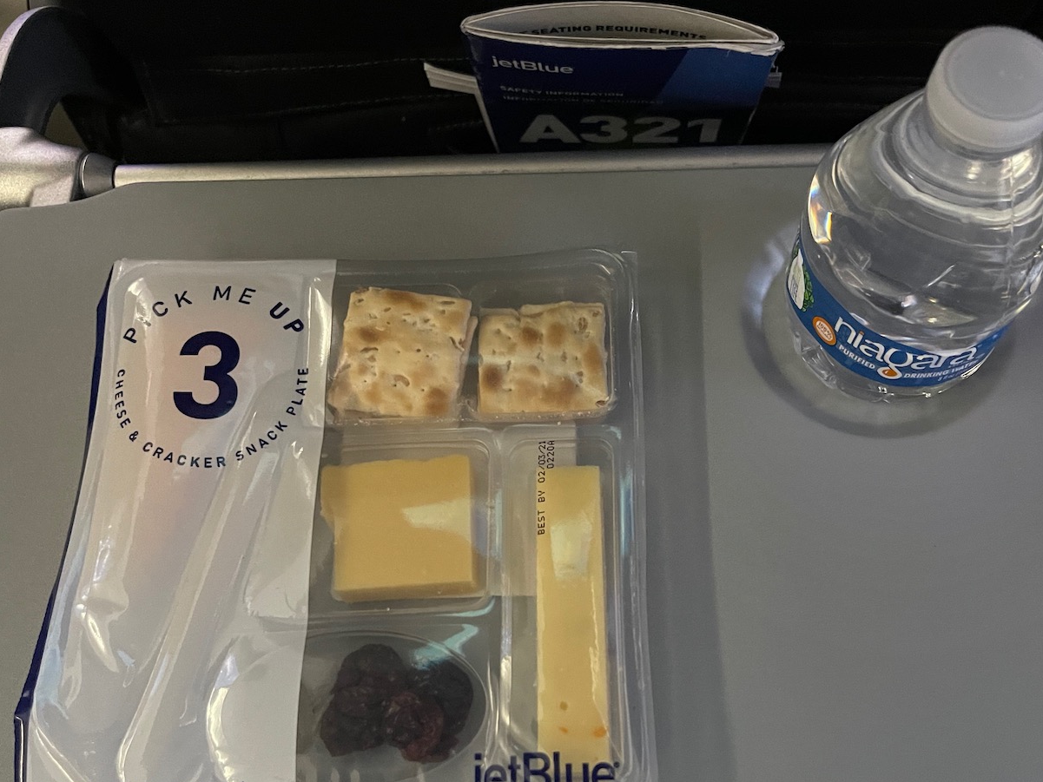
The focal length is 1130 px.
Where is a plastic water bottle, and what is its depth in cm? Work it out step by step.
Position in the image: (931, 221)
Opposite edges: (845, 388), (1030, 36)
Apparent size = sqrt((1030 - 845)^2 + (388 - 36)^2) = 398 px
Real size ≈ 10.5 cm
Depth = focal length * real size / apparent size = 1130 * 10.5 / 398 = 29.8 cm
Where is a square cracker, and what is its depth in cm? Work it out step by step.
Position in the image: (402, 354)
Opposite edges: (327, 404), (471, 306)
Apparent size = sqrt((471 - 327)^2 + (404 - 306)^2) = 174 px
Real size ≈ 4.9 cm
Depth = focal length * real size / apparent size = 1130 * 4.9 / 174 = 31.8 cm
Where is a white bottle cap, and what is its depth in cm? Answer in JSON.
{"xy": [994, 88], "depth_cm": 24.2}
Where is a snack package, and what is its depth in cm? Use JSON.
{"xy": [353, 552], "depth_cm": 29.8}
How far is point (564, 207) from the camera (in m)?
0.344
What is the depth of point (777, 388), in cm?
31.9
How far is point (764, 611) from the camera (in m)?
0.293
